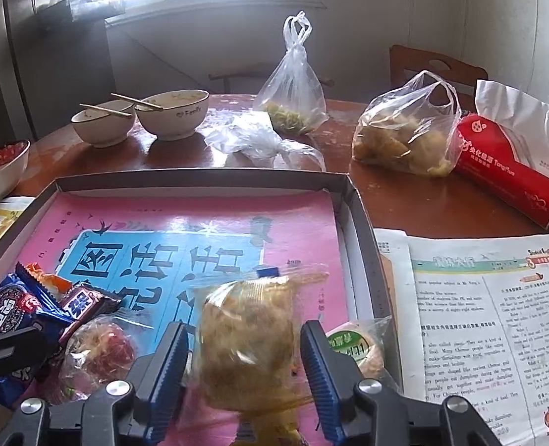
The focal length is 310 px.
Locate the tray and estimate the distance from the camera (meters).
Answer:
(199, 177), 0.269 meters

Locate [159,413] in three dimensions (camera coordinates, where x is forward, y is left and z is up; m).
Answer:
(0.067, 0.031, -0.052)

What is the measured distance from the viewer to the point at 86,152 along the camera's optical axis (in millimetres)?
417

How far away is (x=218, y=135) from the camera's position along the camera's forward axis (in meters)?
0.344

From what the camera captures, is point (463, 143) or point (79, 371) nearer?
point (79, 371)

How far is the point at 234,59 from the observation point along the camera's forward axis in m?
1.116

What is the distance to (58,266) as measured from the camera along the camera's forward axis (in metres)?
0.206

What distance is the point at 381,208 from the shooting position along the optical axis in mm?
296

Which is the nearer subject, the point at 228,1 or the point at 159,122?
the point at 159,122

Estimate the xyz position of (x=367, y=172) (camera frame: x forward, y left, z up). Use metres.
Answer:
(0.356, -0.114, 0.063)

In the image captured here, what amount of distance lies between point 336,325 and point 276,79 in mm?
373

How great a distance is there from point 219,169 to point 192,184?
30 mm

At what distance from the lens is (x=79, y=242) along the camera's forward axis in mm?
229

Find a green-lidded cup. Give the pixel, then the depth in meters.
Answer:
(354, 342), 0.132 meters

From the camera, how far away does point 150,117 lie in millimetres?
383

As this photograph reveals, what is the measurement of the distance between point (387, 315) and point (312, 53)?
1.197m

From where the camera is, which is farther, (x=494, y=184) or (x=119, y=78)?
(x=119, y=78)

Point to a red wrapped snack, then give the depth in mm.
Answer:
(100,350), 122 mm

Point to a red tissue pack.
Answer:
(507, 162)

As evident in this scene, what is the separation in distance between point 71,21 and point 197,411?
1.022 meters

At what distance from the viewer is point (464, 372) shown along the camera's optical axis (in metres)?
0.155
